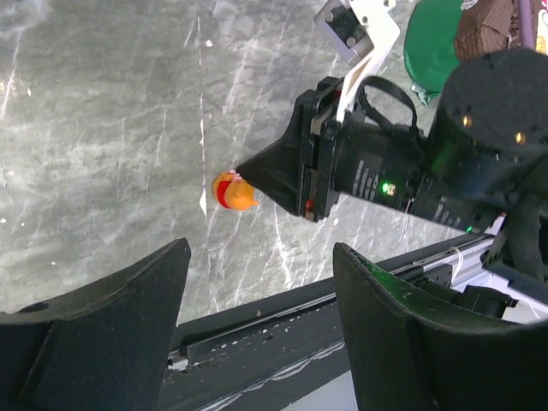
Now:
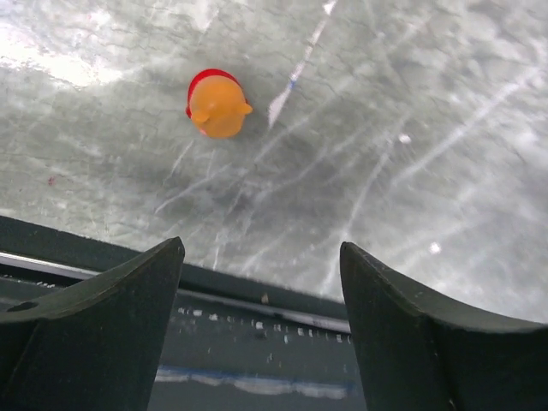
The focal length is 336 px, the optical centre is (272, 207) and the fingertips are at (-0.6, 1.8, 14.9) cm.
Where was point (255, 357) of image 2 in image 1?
[274, 353]
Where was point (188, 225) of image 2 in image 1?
[190, 294]
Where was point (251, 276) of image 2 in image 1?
[242, 302]
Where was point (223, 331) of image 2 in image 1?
[246, 348]
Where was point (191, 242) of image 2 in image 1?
[197, 303]
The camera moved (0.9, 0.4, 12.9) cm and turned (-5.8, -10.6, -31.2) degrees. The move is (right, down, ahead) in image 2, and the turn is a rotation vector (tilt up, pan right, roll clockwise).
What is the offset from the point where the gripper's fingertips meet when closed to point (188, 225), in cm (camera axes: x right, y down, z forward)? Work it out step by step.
Same point in image 1: (190, 294)
Lens distortion: small
With the camera's turn undone = (190, 294) rotated by (5.8, 10.6, 31.2) degrees = (229, 222)
Parallax in x = 229 - 188 = 41 px
Pixels from centre = 229 - 272 = -43 px
Depth = (focal length * move right - pixels from centre * move ahead) / parallax = (336 * 0.9 - (-43) * 12.9) / 41 = (302.4 - (-554.7)) / 41 = 857.1 / 41 = 20.9 cm
Right of the camera = (x - centre x) * depth / focal length = (188 - 272) * 20.9 / 336 = -5.2 cm
Down from the camera = (y - centre y) * depth / focal length = (225 - 207) * 20.9 / 336 = 1.1 cm
From the fingertips = (right, down, depth) - fingertips = (-5.2, 1.1, 20.9) - (-0.6, 1.8, 14.9) = (-4.6, -0.7, 6.0) cm
Would closing now pinch that exact spot? no
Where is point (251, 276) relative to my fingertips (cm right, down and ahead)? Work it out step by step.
Same point in image 1: (242, 302)
Lens distortion: small
With the camera's turn undone = (242, 302) rotated by (5.8, 10.6, 31.2) degrees = (267, 255)
Parallax in y = 255 - 276 = -21 px
Pixels from centre = 255 - 207 = 48 px
Depth = (focal length * move down - pixels from centre * move ahead) / parallax = (336 * 0.4 - 48 * 12.9) / (-21) = (134.4 - 619.2) / (-21) = -484.8 / (-21) = 23.1 cm
Right of the camera = (x - centre x) * depth / focal length = (251 - 272) * 23.1 / 336 = -1.4 cm
Down from the camera = (y - centre y) * depth / focal length = (276 - 207) * 23.1 / 336 = 4.7 cm
From the fingertips = (right, down, depth) - fingertips = (-1.4, 4.7, 23.1) - (-0.6, 1.8, 14.9) = (-0.8, 2.9, 8.2) cm
Would closing now pinch that exact spot? no
